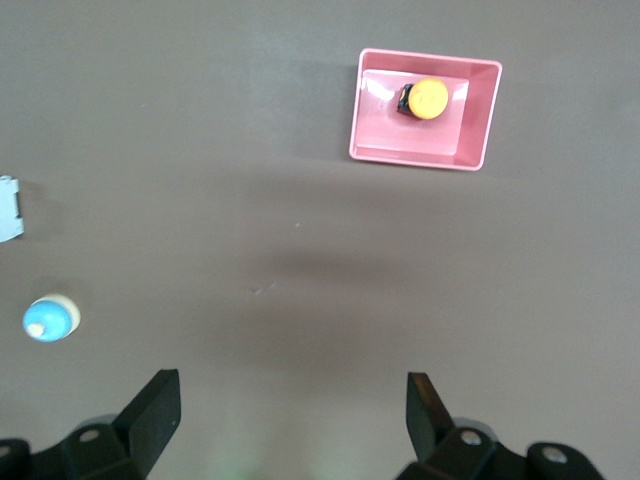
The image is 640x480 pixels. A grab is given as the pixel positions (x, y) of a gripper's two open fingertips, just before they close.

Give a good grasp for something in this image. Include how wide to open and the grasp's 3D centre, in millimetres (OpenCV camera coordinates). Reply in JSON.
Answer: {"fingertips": [[35, 292], [77, 335]], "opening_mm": 81, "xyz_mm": [-374, 103, 539]}

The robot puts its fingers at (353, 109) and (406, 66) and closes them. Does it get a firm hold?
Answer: No

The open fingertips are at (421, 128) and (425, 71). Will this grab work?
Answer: Yes

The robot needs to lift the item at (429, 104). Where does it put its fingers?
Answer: [[415, 71], [425, 128]]

